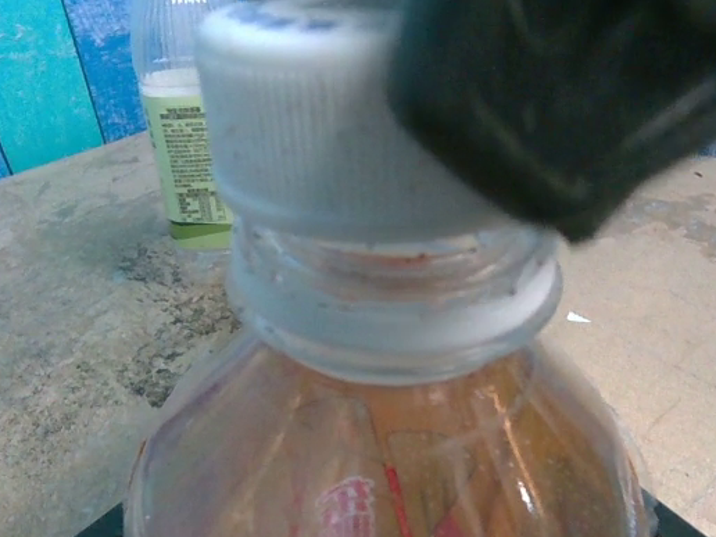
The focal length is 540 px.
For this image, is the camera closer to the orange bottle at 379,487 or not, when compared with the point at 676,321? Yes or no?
yes
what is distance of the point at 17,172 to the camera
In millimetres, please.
503 mm
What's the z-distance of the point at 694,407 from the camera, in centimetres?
25.3 cm
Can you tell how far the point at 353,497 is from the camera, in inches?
2.4 in
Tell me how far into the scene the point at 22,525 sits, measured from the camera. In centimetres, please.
20.7 cm
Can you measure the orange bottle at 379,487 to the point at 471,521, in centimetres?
1.1 cm
